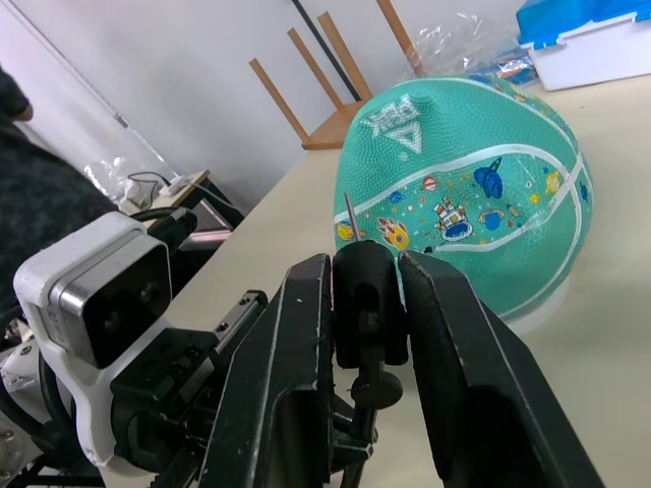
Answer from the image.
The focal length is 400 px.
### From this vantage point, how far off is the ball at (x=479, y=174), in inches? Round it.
9 in, roughly.

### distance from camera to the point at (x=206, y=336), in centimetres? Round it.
19 cm, roughly.

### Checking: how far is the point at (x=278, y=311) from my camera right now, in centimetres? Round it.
Roughly 7 cm from the viewpoint.

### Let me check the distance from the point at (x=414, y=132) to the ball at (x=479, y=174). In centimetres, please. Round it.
Roughly 5 cm in a straight line.

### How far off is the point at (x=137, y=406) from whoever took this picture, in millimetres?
Depth: 164 mm.

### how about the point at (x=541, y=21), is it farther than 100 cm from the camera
Nope

